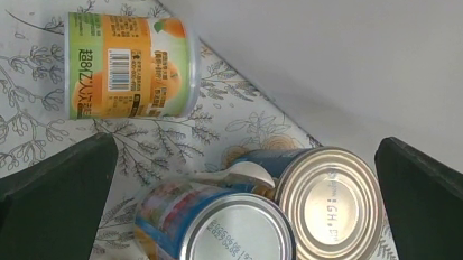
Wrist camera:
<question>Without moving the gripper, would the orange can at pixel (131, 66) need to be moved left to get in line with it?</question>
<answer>No</answer>
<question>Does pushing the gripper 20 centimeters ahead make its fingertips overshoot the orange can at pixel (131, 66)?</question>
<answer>Yes</answer>
